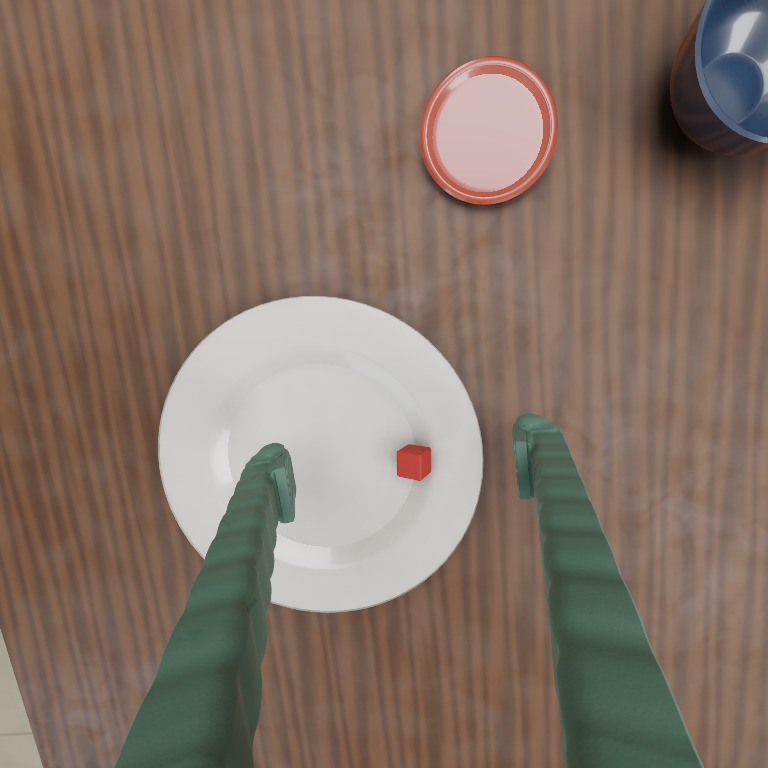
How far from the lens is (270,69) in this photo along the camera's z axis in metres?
0.255

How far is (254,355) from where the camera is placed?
10.59 inches

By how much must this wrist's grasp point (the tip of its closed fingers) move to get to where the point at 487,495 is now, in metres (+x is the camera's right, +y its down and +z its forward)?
(0.075, 0.044, 0.061)

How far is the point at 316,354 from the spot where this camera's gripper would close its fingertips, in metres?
0.105

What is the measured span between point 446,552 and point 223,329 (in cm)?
24.8

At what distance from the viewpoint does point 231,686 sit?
72 mm

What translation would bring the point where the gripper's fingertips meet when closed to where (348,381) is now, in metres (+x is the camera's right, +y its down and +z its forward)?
(-0.040, -0.051, 0.050)

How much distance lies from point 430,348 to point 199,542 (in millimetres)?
250

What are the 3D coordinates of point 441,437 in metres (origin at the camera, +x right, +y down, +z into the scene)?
(0.045, 0.041, 0.269)

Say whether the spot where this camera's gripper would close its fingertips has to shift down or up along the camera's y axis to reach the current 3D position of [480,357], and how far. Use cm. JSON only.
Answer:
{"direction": "up", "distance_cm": 7.0}

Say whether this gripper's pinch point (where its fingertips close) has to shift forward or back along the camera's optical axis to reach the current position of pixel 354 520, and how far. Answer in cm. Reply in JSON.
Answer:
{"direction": "forward", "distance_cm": 6.6}

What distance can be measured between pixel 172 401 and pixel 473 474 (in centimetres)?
24.4

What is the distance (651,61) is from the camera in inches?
9.45

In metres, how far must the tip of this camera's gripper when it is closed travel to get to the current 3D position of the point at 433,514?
0.080

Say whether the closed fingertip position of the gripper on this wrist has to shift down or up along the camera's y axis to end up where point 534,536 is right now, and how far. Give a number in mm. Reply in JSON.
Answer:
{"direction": "down", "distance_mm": 80}

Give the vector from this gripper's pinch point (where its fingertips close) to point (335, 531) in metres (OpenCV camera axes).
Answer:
(-0.053, 0.077, 0.068)

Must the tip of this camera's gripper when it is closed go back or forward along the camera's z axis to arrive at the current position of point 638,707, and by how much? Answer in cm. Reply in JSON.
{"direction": "back", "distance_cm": 17.2}

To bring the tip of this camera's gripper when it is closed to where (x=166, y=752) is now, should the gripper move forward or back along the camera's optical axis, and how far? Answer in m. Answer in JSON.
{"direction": "back", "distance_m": 0.169}

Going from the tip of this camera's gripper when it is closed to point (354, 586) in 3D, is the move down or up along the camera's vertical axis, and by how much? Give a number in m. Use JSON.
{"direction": "down", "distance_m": 0.120}

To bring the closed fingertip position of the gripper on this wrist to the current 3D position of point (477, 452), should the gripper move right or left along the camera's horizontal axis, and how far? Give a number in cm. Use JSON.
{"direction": "right", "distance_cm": 6.1}
